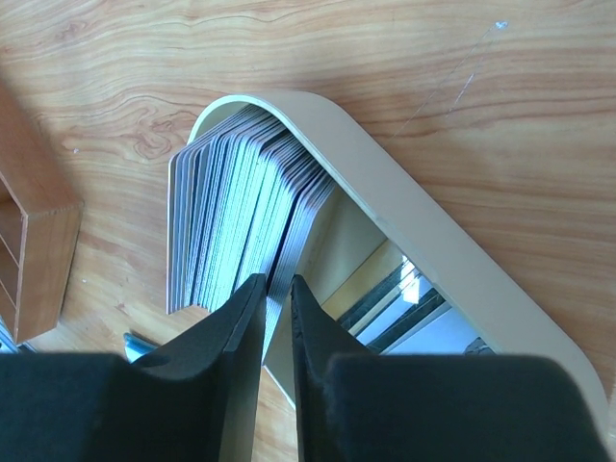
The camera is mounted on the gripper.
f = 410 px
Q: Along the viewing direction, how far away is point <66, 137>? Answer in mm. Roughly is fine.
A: 347 millimeters
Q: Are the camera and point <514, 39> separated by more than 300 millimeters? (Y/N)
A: N
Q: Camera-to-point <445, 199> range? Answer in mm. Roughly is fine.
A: 158 millimeters
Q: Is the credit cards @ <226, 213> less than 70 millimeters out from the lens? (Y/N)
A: N
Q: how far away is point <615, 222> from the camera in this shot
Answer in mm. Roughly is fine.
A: 127 millimeters
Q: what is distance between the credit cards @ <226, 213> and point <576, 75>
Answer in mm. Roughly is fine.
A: 115 millimeters
